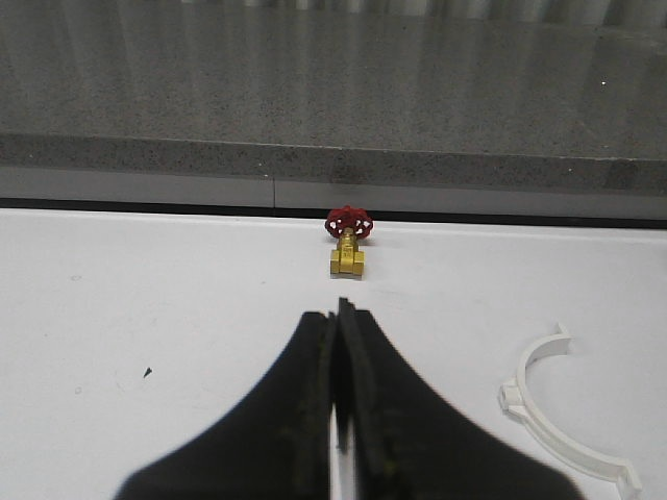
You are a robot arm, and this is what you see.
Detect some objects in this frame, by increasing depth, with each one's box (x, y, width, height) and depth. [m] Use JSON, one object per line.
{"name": "white curved plastic part", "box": [499, 325, 143, 175], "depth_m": 0.401}
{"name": "brass valve with red handle", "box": [325, 205, 48, 71], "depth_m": 0.555}

